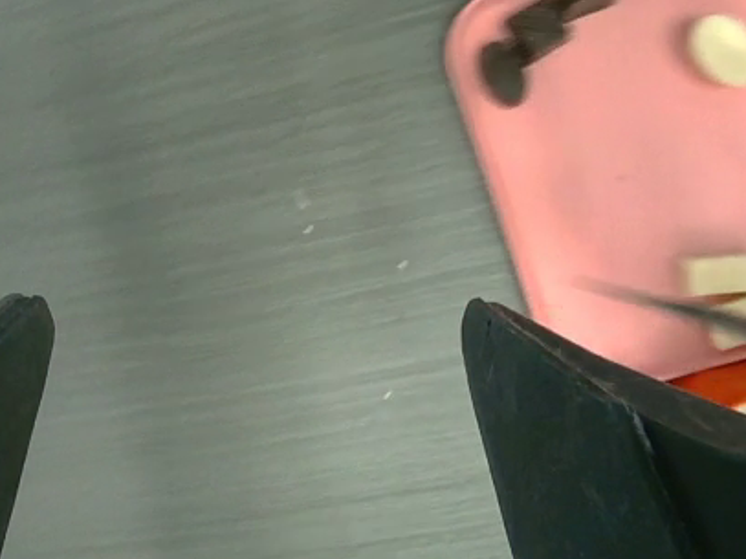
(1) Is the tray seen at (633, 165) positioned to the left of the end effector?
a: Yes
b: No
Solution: b
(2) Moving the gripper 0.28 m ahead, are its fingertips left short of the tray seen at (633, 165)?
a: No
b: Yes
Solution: a
